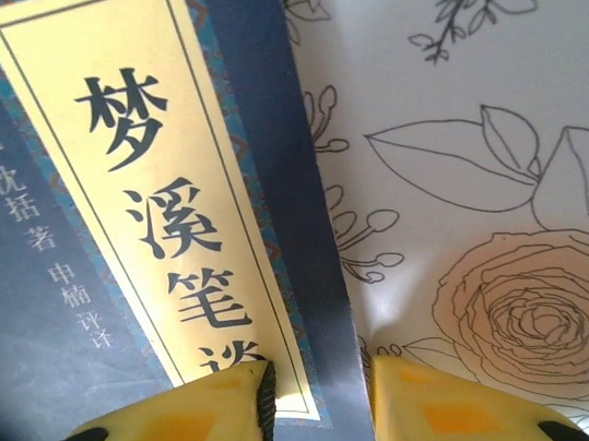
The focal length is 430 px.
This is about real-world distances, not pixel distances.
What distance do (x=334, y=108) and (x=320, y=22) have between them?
0.042 feet

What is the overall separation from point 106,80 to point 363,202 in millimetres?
45

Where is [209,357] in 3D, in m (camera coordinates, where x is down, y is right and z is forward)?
(0.029, -0.018, 0.091)

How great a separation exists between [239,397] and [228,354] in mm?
17

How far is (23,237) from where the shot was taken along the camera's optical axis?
8.2cm

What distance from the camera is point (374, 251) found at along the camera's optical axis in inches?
3.08

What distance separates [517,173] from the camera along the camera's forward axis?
0.060 meters

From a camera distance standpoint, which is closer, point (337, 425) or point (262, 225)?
point (262, 225)

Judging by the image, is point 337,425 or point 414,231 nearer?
point 414,231

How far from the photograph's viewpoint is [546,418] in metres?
0.062

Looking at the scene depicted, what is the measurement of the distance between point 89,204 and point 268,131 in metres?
0.035

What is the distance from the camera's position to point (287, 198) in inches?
2.76

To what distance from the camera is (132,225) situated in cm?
7.6

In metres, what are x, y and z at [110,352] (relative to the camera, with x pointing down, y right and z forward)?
(0.028, -0.040, 0.094)

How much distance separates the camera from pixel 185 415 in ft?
0.233

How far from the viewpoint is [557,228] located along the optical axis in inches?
2.43

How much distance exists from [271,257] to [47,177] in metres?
0.040

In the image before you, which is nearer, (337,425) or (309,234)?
(309,234)

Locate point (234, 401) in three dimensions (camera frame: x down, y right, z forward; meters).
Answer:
(0.030, -0.010, 0.072)

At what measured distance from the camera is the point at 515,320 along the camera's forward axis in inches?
2.89

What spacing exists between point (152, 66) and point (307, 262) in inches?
1.57
